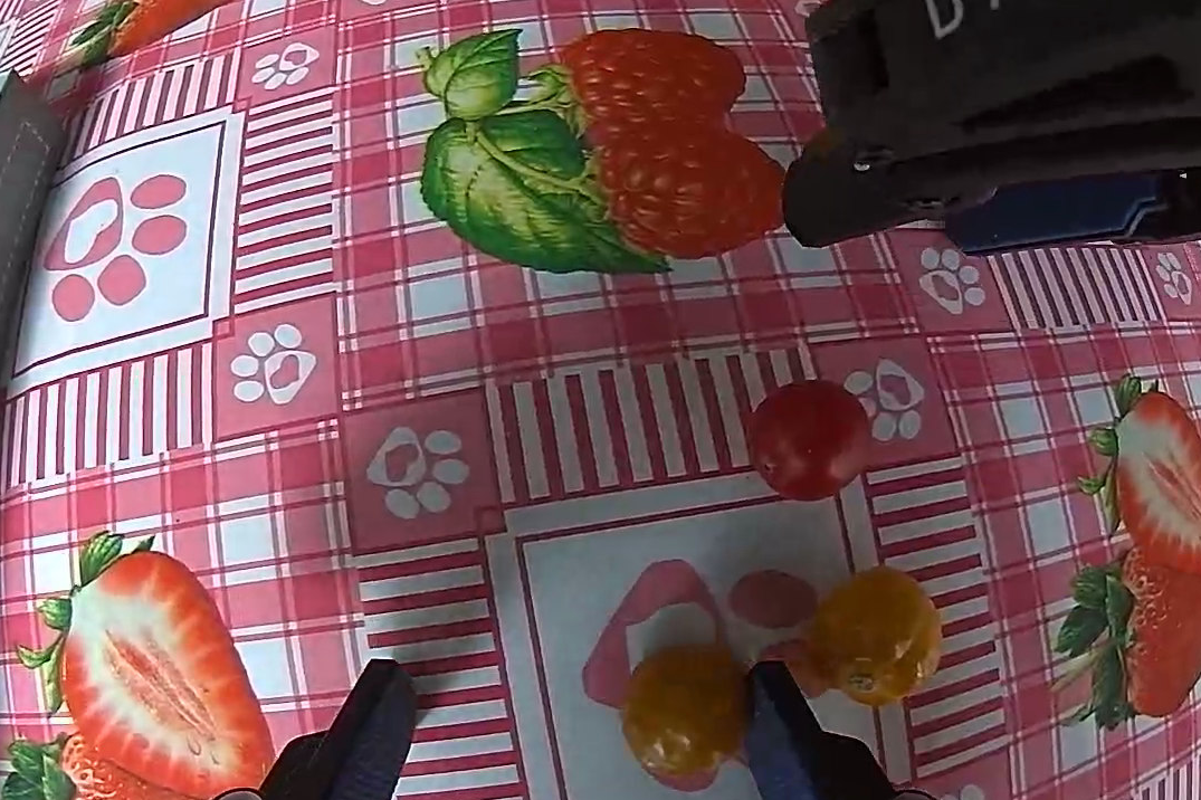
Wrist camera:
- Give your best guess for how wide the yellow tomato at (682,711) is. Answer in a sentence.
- A grasp on the yellow tomato at (682,711) requires a jaw opening of about 0.8 in.
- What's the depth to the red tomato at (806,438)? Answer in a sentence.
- From where the picture was taken, the red tomato at (806,438) is about 4.6 in away.
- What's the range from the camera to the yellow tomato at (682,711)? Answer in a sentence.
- From where the picture was taken, the yellow tomato at (682,711) is about 4.4 in away.
